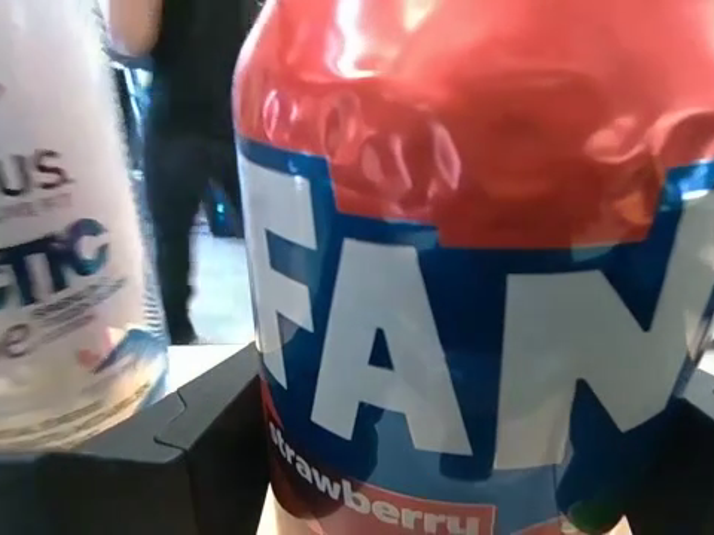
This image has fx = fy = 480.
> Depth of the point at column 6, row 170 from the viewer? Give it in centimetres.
8.8
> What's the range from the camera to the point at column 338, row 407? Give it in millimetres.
62
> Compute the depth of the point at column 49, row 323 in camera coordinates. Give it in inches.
4.0
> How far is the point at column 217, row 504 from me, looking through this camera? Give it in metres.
0.075
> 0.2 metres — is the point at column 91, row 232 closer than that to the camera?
Yes
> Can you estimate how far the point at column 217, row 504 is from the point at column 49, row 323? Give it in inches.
2.2
